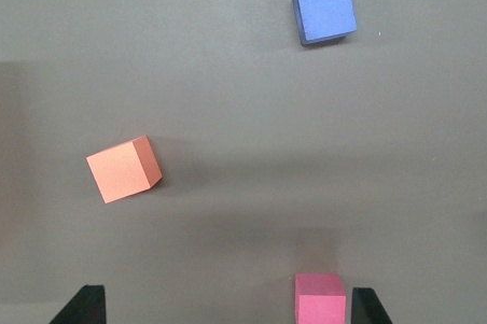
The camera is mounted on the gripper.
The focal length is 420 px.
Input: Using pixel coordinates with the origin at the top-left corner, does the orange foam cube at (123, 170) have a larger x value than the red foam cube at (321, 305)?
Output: no
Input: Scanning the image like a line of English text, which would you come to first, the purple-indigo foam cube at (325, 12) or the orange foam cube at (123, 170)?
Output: the orange foam cube
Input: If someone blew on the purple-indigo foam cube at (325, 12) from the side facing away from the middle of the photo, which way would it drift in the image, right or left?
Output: left
